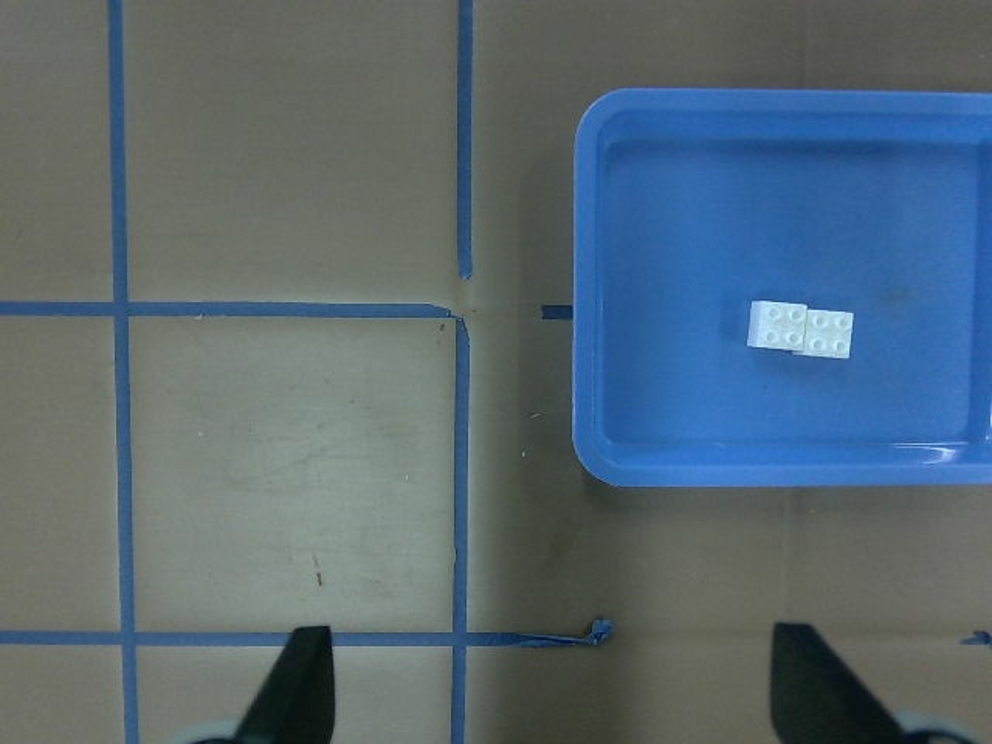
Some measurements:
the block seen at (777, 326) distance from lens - 0.495 m
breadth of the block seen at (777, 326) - 0.037 m
